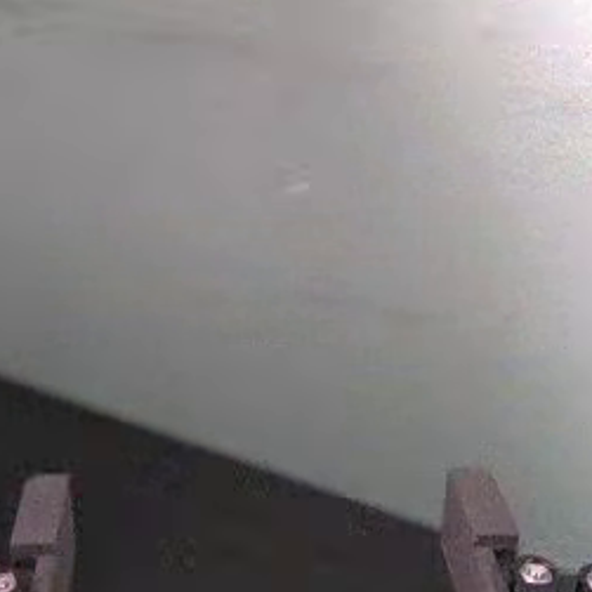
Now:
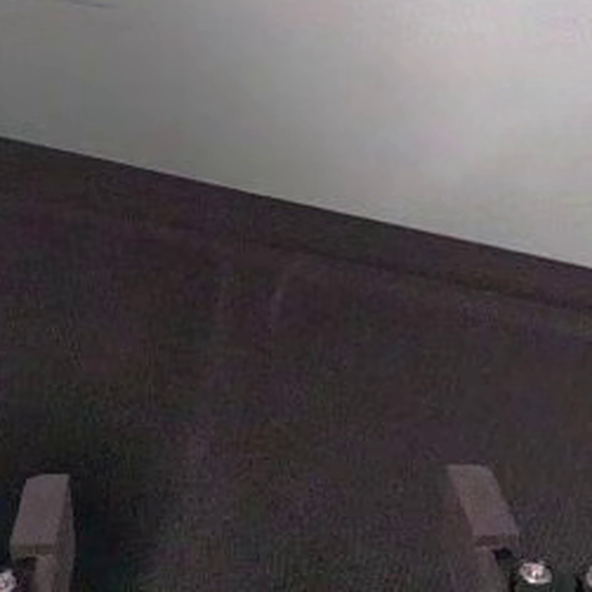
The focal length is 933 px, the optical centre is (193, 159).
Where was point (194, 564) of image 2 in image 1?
out of view
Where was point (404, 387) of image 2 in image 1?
out of view
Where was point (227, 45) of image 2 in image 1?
[546, 369]
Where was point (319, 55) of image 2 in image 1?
out of view
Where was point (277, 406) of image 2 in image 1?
out of view
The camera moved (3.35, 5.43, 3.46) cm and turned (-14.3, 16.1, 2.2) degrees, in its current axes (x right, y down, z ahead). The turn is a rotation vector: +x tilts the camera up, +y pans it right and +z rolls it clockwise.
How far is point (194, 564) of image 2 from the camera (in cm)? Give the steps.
In image 1: out of view, so can't triangulate
Depth ~ 25.4 cm
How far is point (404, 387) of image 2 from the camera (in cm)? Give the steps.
In image 1: out of view, so can't triangulate
Depth ~ 31.8 cm
